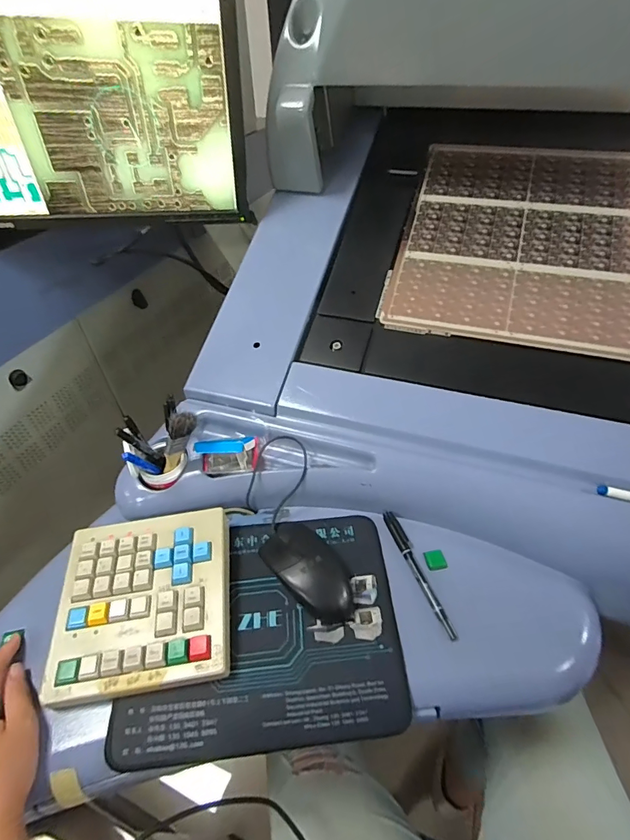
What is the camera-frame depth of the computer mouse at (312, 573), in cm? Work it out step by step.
Edges: (274, 528), (352, 614)
Real size across the view ≈ 11.8 cm
Apparent size = sqrt((352 - 274)^2 + (614 - 528)^2) = 116 px
Focal length ≈ 430 px
Depth = focal length * real size / apparent size = 430 * 11.8 / 116 = 43.7 cm
